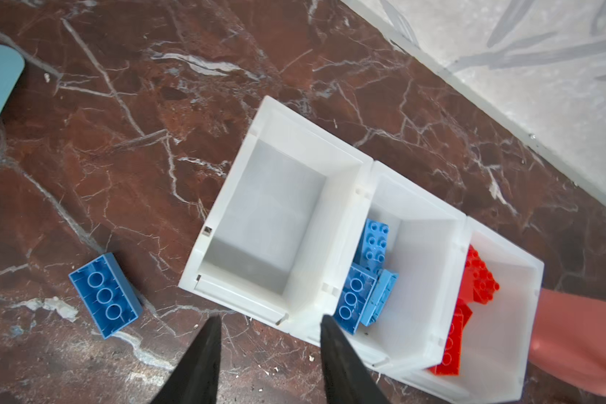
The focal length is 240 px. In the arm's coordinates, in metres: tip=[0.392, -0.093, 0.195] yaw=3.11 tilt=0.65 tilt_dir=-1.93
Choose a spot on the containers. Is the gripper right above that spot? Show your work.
Containers: at (315, 129)
Going straight down, the gripper lands at: (227, 265)
Offset right in the picture: about 0.072 m
Offset up in the picture: about 0.122 m
Picture right, in the arm's axes = (cos(yaw), sin(yaw)) = (cos(3.11), sin(3.11)) = (-1.000, 0.032)
Picture up, in the arm's axes = (-sin(yaw), cos(yaw)) = (-0.032, -1.000)
Move = offset right * picture right + offset up * picture up = 0.072 * (-1.000, 0.032) + 0.122 * (-0.032, -1.000) = (-0.076, -0.120) m
Goal = tip + move = (0.392, -0.093) + (-0.076, -0.120) = (0.316, -0.213) m
Length of the move = sqrt((-0.076)^2 + (-0.120)^2) = 0.142 m
Lined up (within 0.02 m)? 0.142 >= 0.02, so no
